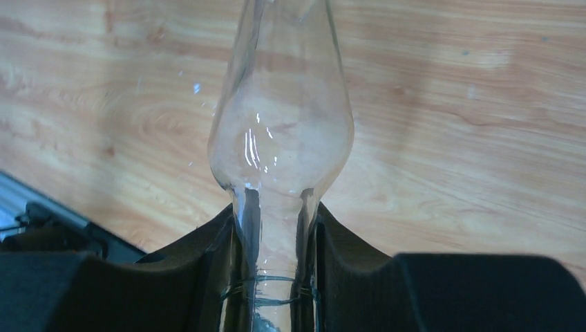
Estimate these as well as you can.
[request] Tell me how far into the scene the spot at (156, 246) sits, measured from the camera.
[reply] It's about 0.386 m away.
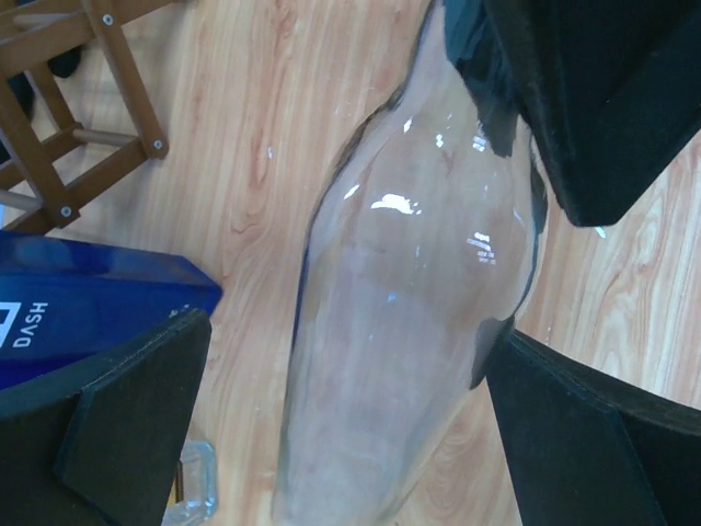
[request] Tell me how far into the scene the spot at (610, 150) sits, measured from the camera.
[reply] It's about 0.086 m away.
